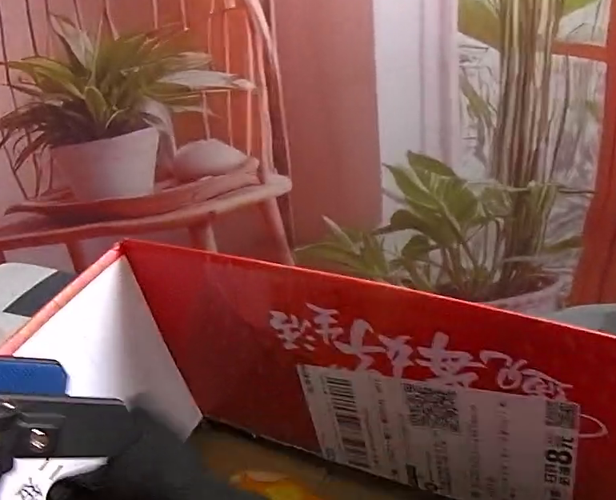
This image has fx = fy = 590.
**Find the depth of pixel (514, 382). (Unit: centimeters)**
22.5

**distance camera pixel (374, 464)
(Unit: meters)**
0.288

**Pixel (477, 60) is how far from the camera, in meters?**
0.673

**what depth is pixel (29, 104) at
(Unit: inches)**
26.7

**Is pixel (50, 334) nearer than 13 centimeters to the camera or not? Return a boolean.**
False

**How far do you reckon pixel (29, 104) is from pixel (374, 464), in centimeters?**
62.3

